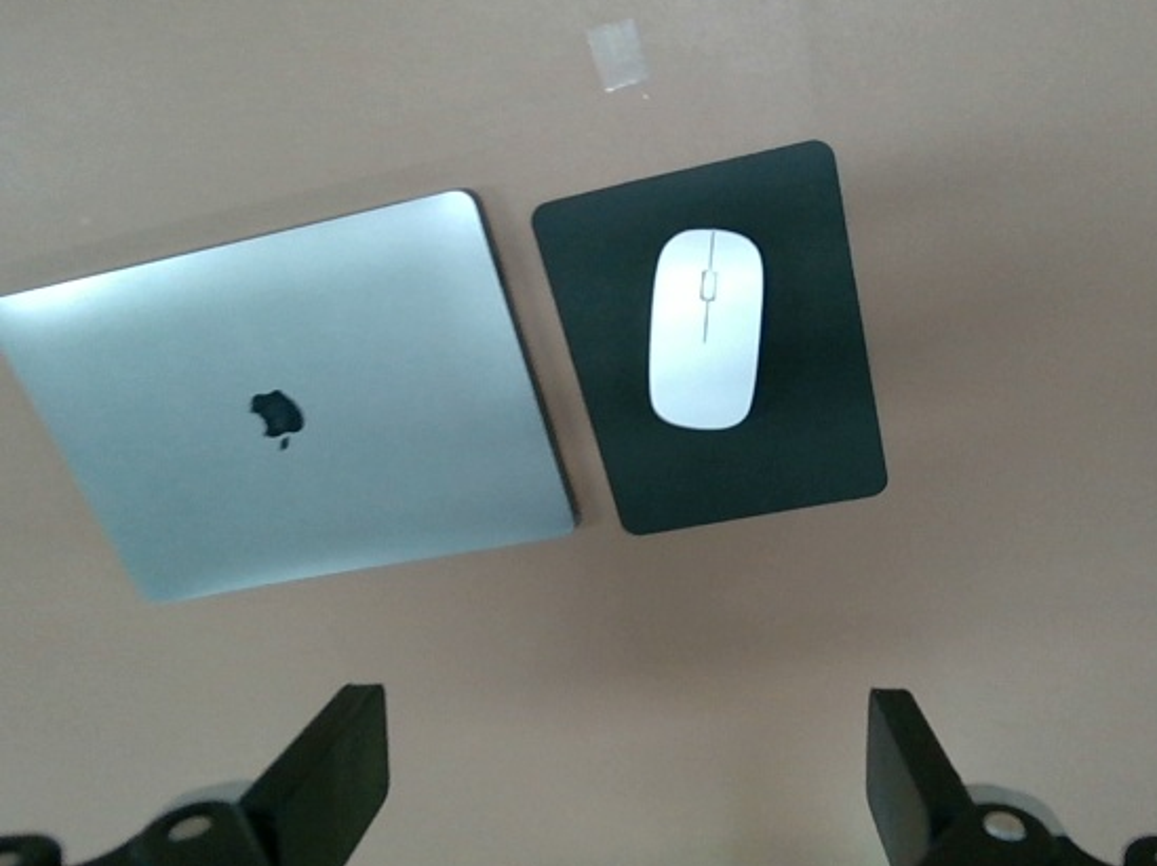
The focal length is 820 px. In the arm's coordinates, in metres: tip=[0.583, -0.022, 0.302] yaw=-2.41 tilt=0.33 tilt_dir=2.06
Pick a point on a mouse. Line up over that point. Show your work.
Mouse: pixel (709, 268)
Spot straight below the gripper: (704, 301)
Gap right in the image ~ 0.003 m
Gap up in the image ~ 0.016 m
Image right, in the arm's axes = (cos(yaw), sin(yaw)) = (cos(-2.41), sin(-2.41)) = (-0.744, -0.668)
Image up, in the arm's axes = (-sin(yaw), cos(yaw)) = (0.668, -0.744)
Move = gap right * image right + gap up * image up = 0.003 * (-0.744, -0.668) + 0.016 * (0.668, -0.744) = (0.008, -0.014) m
New position = tip + move = (0.583, -0.022) + (0.008, -0.014) = (0.591, -0.036) m
Length of the move = sqrt(0.008**2 + (-0.014)**2) = 0.016 m
Lined up to begin with (within 0.02 m)? 0.016 < 0.02, so yes
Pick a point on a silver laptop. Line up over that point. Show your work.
Silver laptop: pixel (302, 401)
Spot straight below the gripper: (704, 301)
Gap right in the image ~ -0.236 m
Gap up in the image ~ -0.062 m
Image right, in the arm's axes = (cos(yaw), sin(yaw)) = (cos(-2.41), sin(-2.41)) = (-0.744, -0.668)
Image up, in the arm's axes = (-sin(yaw), cos(yaw)) = (0.668, -0.744)
Move = gap right * image right + gap up * image up = -0.236 * (-0.744, -0.668) + (-0.062) * (0.668, -0.744) = (0.134, 0.204) m
New position = tip + move = (0.583, -0.022) + (0.134, 0.204) = (0.717, 0.182) m
Length of the move = sqrt(0.134**2 + 0.204**2) = 0.244 m
Lined up to begin with (within 0.02 m)? 0.244 >= 0.02, so no
